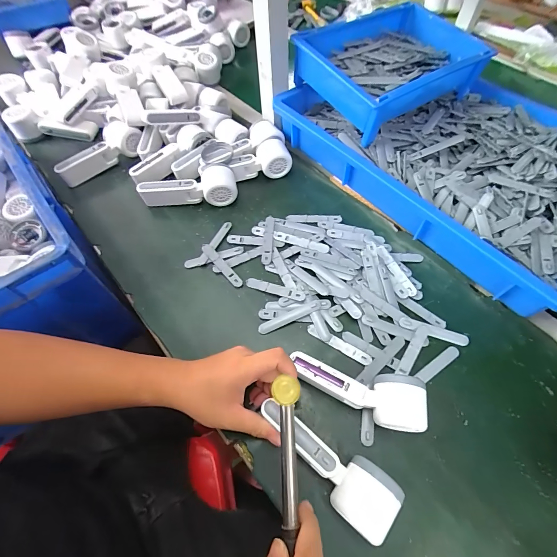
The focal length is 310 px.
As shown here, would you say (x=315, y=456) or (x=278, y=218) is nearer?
(x=315, y=456)

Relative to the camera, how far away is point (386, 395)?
1.187 feet

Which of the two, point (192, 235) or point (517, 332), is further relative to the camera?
point (192, 235)

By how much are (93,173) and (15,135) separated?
0.206 meters

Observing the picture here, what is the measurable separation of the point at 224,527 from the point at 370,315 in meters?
0.363

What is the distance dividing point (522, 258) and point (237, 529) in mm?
562

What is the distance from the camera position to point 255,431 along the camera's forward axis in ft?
1.145

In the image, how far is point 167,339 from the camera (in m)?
0.447

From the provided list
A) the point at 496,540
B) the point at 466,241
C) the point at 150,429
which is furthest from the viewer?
the point at 150,429

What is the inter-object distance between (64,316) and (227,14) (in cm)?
96.3

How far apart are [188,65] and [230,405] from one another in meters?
0.761

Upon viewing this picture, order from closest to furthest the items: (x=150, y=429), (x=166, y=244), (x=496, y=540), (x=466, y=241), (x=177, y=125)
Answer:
(x=496, y=540) < (x=466, y=241) < (x=150, y=429) < (x=166, y=244) < (x=177, y=125)

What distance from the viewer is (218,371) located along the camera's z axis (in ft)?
1.140

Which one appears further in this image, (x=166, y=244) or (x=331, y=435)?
(x=166, y=244)

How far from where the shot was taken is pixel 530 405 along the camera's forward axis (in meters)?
0.382

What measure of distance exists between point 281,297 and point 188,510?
299 millimetres

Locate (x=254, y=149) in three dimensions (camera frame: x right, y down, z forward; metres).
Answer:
(-0.045, -0.243, 0.576)

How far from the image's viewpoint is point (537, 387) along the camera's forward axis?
1.285ft

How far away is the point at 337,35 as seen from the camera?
52.8cm

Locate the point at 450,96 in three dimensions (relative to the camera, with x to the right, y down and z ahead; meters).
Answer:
(0.336, -0.355, 0.582)

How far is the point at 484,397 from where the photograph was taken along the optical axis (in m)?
0.391

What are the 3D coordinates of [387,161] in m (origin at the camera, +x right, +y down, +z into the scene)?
(0.184, -0.197, 0.507)

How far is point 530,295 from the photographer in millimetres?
374
